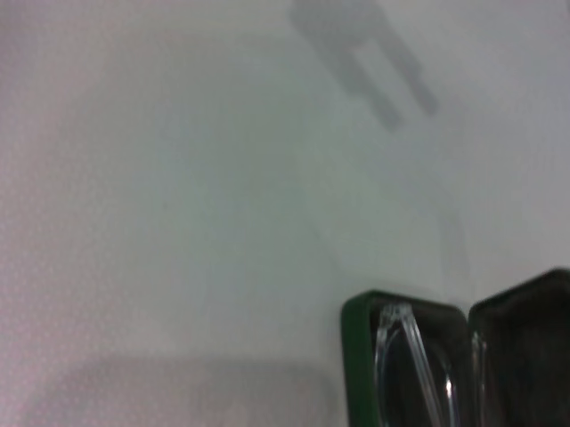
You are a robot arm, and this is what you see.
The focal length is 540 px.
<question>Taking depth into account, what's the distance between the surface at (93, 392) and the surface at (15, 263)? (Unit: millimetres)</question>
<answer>Around 47 millimetres.</answer>
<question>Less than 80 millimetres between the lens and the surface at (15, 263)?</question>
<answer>No.</answer>
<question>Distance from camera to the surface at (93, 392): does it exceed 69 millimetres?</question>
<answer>Yes.</answer>
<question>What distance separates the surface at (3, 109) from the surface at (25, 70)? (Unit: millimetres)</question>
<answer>Around 18 millimetres.</answer>
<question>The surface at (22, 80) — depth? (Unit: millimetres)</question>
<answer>Around 197 millimetres.</answer>
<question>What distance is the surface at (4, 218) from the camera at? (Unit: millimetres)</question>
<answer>Around 176 millimetres.</answer>
